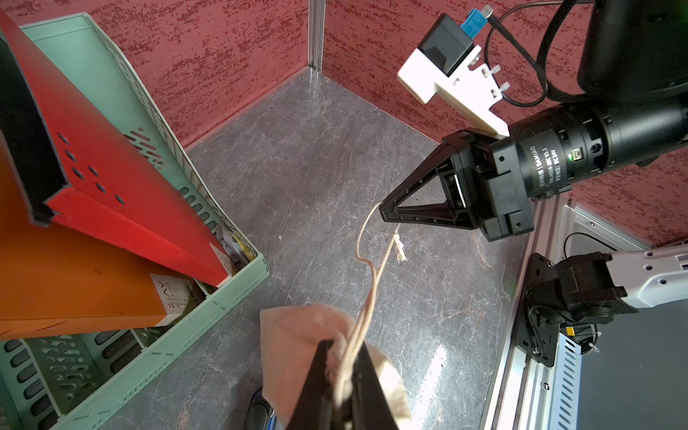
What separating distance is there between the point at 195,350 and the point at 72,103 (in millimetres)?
318

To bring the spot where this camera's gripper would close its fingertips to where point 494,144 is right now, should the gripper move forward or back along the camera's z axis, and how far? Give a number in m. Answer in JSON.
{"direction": "forward", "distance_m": 0.058}

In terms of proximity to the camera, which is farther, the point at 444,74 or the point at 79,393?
the point at 79,393

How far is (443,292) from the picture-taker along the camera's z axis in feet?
1.498

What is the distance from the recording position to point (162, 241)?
7.62 inches

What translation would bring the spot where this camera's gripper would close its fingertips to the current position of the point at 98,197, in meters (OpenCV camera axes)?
(-0.142, -0.059, 0.046)

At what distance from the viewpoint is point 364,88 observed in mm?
749

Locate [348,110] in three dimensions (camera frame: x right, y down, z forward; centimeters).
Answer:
(1.8, -26.3, 66.2)

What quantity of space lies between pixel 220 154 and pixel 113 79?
0.767 feet

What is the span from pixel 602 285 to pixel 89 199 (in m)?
0.559

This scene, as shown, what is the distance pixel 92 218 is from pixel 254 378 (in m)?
0.308

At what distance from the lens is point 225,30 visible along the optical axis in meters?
0.489

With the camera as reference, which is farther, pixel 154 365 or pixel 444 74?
pixel 154 365

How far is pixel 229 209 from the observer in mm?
474

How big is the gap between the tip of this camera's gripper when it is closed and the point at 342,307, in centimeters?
33.8

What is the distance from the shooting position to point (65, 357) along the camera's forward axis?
303 millimetres

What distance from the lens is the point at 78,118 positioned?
20.0 centimetres

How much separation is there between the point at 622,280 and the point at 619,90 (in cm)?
32.9

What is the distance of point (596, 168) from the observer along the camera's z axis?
0.167 m

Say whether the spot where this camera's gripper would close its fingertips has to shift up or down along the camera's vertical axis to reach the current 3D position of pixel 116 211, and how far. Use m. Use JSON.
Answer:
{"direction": "up", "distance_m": 0.052}

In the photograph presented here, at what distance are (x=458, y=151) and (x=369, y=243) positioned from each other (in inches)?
12.54

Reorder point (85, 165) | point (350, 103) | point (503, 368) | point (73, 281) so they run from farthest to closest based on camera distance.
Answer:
1. point (350, 103)
2. point (503, 368)
3. point (73, 281)
4. point (85, 165)

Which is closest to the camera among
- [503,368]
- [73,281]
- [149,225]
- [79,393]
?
[149,225]

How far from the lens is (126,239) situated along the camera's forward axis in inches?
6.57

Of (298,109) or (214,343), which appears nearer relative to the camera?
(214,343)

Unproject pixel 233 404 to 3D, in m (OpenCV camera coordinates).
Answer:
(-0.150, 0.248, 0.336)

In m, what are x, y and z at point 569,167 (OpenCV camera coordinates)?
(0.157, -0.030, 0.166)
